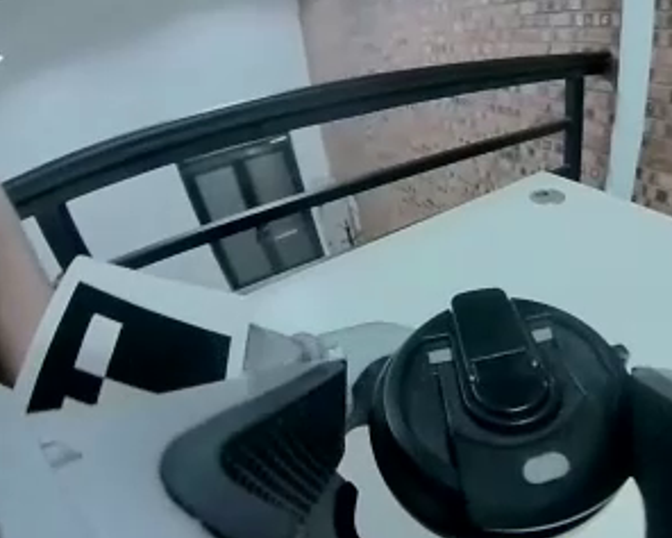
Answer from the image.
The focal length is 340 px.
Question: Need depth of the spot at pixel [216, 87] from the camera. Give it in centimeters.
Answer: About 369.3 centimeters

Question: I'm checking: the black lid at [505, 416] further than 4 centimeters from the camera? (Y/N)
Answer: Y

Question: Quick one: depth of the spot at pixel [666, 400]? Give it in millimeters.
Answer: About 62 millimeters

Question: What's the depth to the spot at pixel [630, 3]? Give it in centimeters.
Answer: About 49.2 centimeters

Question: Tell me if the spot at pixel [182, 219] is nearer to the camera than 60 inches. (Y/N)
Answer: N

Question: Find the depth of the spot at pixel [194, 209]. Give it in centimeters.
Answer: About 348.3 centimeters

